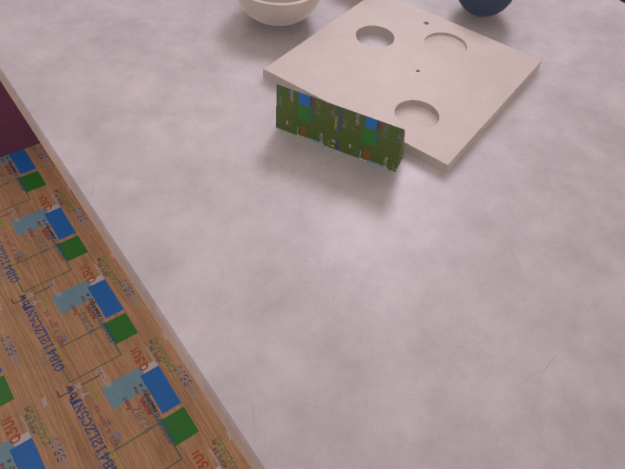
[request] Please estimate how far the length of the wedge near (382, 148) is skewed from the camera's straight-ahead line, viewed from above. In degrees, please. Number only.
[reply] 68
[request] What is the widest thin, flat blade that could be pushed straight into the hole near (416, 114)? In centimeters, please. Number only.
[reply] 4
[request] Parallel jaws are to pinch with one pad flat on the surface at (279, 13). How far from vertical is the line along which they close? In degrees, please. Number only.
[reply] 80
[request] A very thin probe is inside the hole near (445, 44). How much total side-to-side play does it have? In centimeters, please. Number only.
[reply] 5
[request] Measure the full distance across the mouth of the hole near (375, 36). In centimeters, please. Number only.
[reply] 4
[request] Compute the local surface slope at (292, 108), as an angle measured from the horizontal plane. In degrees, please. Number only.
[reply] 90
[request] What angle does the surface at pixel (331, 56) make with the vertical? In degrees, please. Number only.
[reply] 90
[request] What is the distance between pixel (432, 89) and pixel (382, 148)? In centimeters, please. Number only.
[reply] 12
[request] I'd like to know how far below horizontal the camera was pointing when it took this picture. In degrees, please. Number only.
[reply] 50
